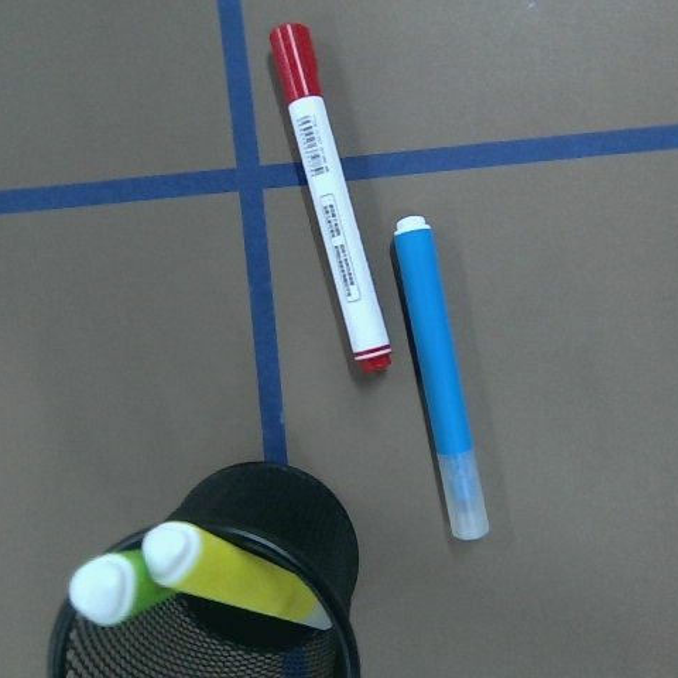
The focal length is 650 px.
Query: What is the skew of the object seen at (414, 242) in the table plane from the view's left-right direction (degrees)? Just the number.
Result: 79
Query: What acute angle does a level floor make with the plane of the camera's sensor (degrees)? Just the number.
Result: 3
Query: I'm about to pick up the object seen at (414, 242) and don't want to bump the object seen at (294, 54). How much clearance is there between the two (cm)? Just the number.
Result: 1
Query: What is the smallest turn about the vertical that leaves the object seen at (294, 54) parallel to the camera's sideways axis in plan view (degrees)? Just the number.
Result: 76
